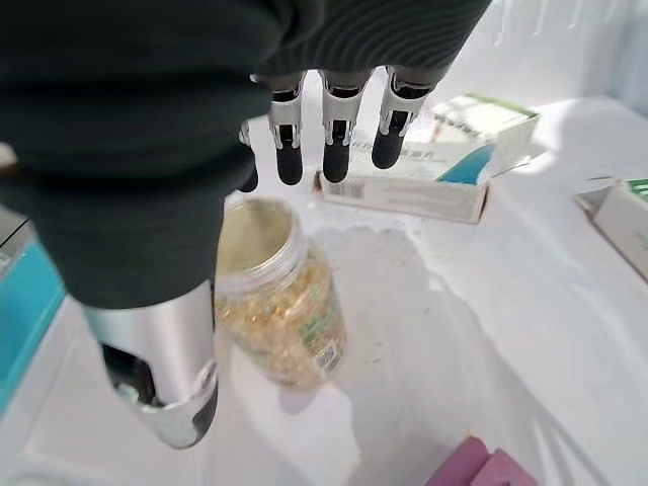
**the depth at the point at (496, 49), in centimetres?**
Approx. 26.2 cm

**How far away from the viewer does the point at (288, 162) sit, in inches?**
Approx. 5.3 in

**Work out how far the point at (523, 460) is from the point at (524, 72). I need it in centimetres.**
Approx. 29.5 cm

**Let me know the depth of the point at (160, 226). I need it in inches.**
Approx. 2.1 in

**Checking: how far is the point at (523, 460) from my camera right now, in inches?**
Approx. 4.7 in

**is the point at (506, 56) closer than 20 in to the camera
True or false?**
True

